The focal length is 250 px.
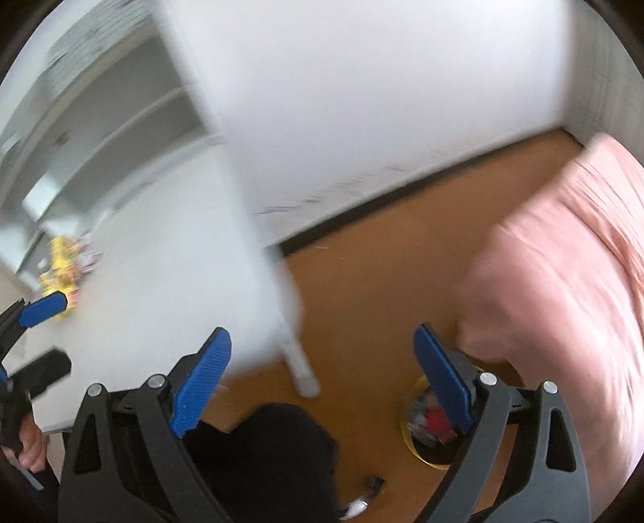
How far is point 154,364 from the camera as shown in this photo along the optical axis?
0.515 feet

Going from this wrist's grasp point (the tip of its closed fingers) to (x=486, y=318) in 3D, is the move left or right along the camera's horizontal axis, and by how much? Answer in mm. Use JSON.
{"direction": "right", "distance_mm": 321}

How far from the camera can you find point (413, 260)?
2.831 ft

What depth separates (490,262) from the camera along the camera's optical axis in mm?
396

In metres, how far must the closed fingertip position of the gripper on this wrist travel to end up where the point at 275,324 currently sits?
0.051

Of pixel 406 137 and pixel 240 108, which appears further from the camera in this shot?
pixel 406 137

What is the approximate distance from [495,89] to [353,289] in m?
1.196

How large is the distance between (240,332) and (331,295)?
70.6 cm

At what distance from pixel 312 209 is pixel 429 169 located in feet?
1.896

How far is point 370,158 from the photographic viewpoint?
843mm

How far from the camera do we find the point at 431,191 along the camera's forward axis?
1.036m

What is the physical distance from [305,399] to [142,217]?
65.6cm

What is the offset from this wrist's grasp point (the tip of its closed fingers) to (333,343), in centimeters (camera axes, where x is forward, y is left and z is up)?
(63.0, -3.0, -21.9)

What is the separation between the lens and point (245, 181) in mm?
710

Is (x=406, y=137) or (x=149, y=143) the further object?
(x=406, y=137)

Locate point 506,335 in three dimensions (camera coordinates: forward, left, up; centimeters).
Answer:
(34.1, -33.1, -13.1)

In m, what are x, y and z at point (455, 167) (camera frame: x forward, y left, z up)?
(1.052, -0.663, 0.481)

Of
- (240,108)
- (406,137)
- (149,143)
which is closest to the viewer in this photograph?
(149,143)

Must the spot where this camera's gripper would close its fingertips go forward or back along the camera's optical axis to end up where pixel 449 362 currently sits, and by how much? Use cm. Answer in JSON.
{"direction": "back", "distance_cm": 5.1}

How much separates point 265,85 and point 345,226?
2.070 feet

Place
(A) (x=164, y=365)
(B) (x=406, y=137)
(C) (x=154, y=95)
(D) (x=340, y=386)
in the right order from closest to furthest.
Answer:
(A) (x=164, y=365) → (C) (x=154, y=95) → (D) (x=340, y=386) → (B) (x=406, y=137)

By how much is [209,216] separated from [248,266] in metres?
0.099

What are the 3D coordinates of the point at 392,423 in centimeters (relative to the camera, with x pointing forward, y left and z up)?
(58.2, -19.7, -46.2)

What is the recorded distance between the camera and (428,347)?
9.4 centimetres

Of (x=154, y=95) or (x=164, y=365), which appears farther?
(x=154, y=95)

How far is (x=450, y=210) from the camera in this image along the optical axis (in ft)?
3.136

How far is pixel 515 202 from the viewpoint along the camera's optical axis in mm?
908
